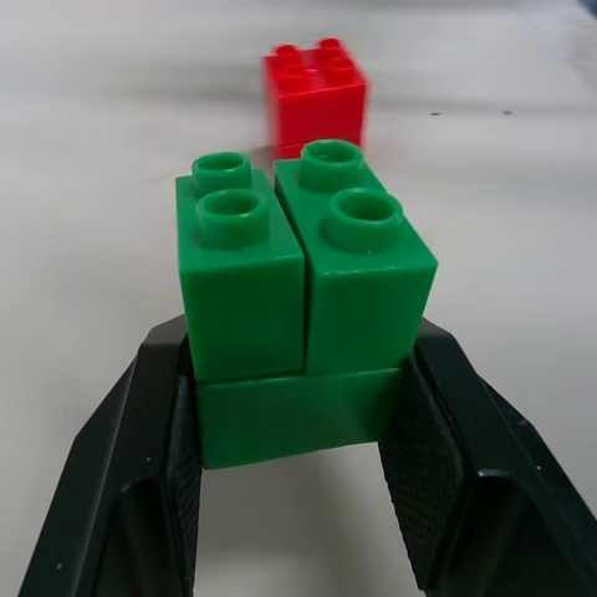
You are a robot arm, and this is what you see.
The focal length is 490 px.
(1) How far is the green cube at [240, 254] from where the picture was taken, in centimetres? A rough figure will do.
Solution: 7 cm
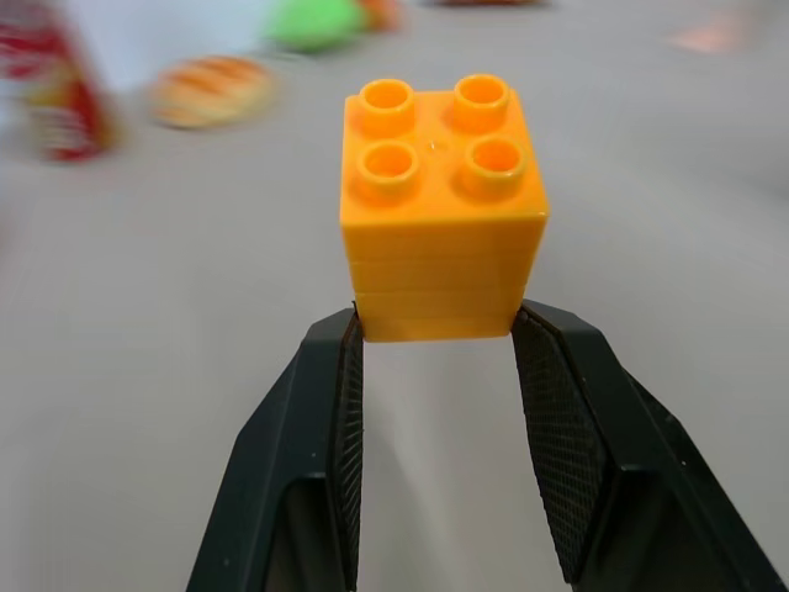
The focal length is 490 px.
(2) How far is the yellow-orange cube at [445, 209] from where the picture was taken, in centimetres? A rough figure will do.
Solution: 8 cm
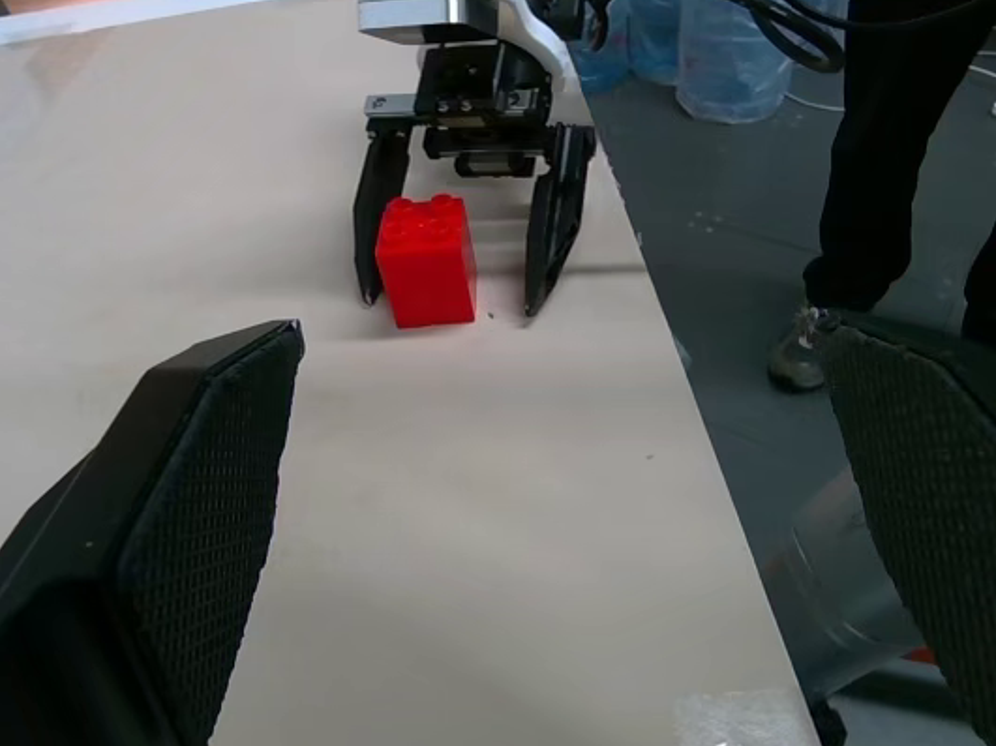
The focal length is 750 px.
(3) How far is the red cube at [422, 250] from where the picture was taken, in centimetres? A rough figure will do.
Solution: 26 cm
